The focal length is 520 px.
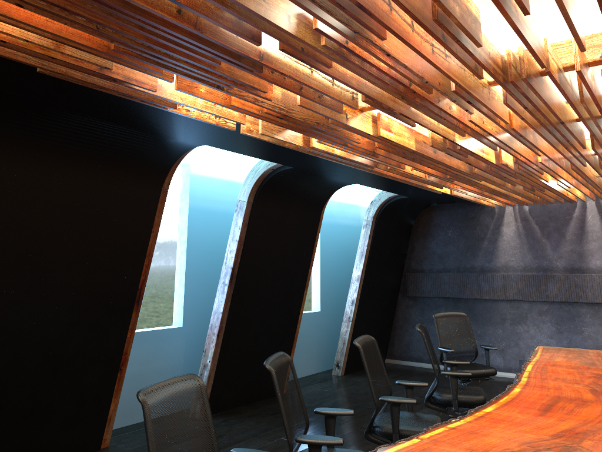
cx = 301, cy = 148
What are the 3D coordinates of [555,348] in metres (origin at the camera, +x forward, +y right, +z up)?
(6.69, 3.30, -2.59)

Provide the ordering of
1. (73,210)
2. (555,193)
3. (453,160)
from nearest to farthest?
(73,210), (453,160), (555,193)

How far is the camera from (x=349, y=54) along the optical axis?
2770 mm

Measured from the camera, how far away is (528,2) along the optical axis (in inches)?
89.7

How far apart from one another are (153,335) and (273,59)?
16.3 feet

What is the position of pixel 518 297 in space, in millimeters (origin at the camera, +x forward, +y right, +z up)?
(9024, 3802, -2604)

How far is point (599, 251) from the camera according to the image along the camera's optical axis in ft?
27.7

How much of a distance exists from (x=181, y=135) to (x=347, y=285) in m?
6.59

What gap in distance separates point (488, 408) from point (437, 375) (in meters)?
2.06

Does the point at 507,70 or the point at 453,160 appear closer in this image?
the point at 507,70

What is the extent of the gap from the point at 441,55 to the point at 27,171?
352cm

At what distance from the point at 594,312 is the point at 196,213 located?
654 centimetres

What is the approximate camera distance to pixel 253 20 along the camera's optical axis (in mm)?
2360

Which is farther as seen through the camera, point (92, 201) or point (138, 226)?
point (138, 226)

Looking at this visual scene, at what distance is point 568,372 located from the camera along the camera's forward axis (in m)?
5.16

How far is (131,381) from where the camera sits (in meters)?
6.24

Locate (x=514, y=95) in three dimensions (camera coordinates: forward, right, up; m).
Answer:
(3.34, 1.38, 0.34)

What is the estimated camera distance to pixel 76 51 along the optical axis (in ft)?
9.07

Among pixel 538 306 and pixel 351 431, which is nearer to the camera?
pixel 351 431

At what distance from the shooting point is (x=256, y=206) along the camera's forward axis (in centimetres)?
668

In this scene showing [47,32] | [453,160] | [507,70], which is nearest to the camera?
[47,32]

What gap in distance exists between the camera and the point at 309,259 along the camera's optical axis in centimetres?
777

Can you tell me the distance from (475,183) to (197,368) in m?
4.54
